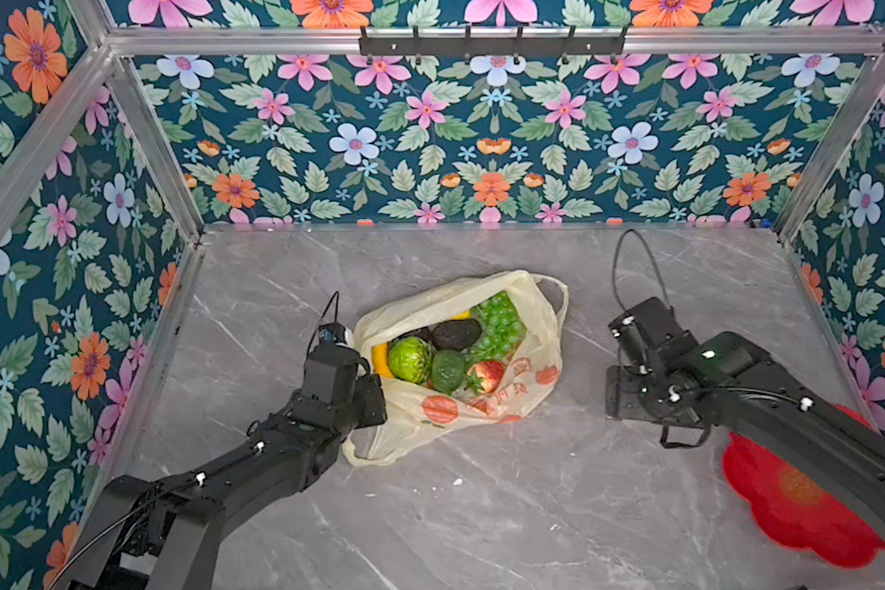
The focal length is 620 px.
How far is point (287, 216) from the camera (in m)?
1.254
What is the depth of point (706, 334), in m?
1.079
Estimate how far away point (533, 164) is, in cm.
116.1
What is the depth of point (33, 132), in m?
0.801
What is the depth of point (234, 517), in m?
0.540
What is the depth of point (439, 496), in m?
0.897
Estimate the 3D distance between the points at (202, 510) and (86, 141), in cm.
71.6
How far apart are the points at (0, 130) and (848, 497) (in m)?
0.985
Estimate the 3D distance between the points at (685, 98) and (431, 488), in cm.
76.1
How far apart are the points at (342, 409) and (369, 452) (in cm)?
18.3
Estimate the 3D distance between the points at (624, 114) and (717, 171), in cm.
23.4
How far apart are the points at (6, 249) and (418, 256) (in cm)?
64.2
